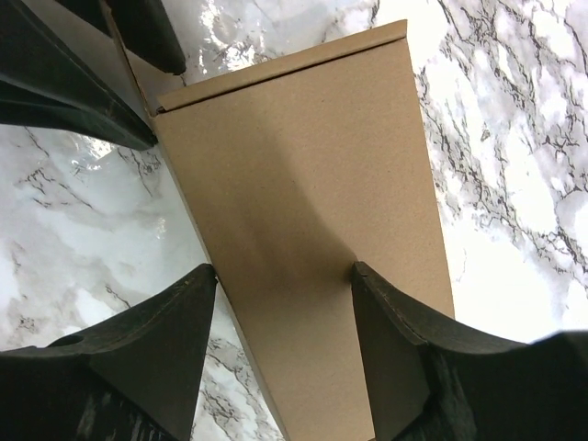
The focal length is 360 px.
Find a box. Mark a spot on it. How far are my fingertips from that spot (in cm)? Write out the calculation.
Where the fingertips would meet: pixel (281, 270), depth ≈ 14.9 cm
Box: pixel (297, 152), depth ≈ 13.0 cm
Ahead = object depth − fingertip depth = 13.0 − 14.9 = -1.9 cm
Right of the fingertips ≈ 0.6 cm
Down from the fingertips ≈ -4.5 cm
Distance = √(ahead² + right² + down²) = √((-1.9)² + 0.6² + (-4.5)²) = 4.9 cm
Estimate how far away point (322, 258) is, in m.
0.14
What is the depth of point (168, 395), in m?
0.09
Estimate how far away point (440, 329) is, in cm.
7.8
